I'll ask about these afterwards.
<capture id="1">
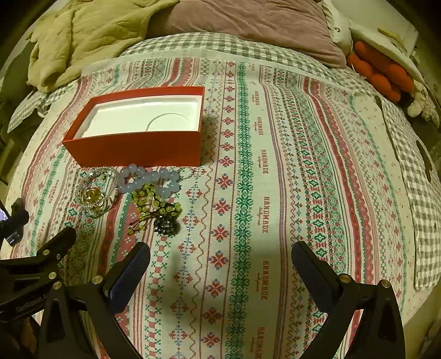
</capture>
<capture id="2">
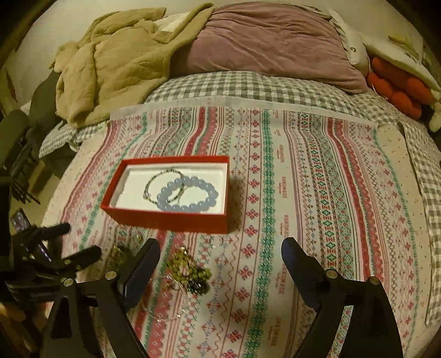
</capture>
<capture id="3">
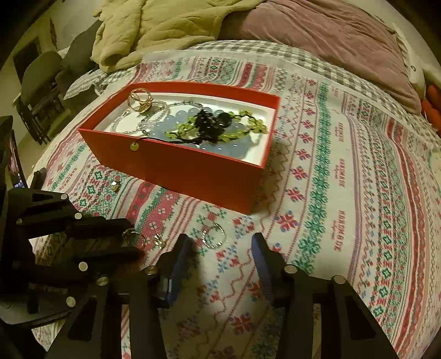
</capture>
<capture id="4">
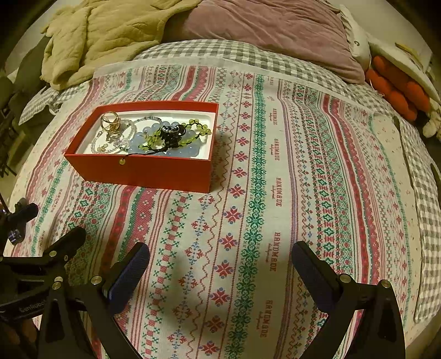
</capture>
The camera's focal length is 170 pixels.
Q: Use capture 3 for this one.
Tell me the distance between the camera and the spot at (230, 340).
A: 8.2 cm.
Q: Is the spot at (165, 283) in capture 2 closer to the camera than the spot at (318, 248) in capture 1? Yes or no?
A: No.
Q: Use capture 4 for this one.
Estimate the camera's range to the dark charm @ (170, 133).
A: 15.3 cm.
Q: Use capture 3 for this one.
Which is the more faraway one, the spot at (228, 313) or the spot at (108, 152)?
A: The spot at (108, 152).
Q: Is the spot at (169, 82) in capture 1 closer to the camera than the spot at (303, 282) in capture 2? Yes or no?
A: No.
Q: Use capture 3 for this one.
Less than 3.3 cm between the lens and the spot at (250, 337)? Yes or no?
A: No.
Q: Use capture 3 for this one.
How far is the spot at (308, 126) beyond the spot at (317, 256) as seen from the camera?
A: 7.9 cm.
